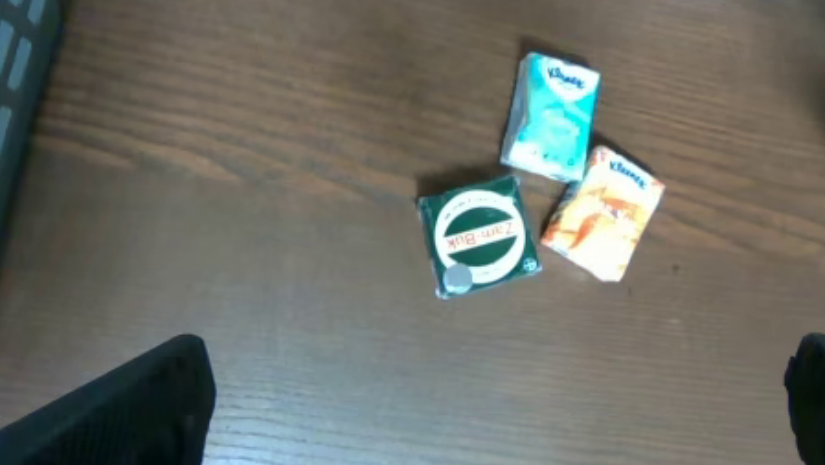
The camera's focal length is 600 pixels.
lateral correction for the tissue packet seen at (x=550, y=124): Right.
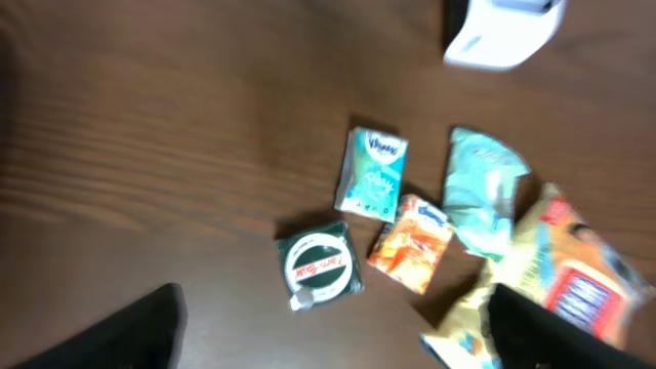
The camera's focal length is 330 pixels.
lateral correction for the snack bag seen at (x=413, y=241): Right.
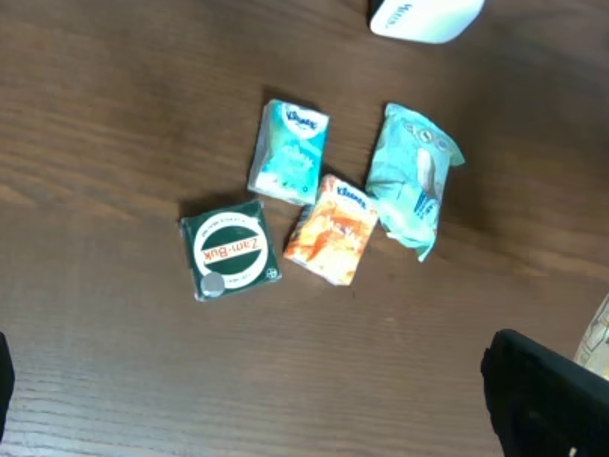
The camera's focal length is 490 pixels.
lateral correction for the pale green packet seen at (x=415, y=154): Right.
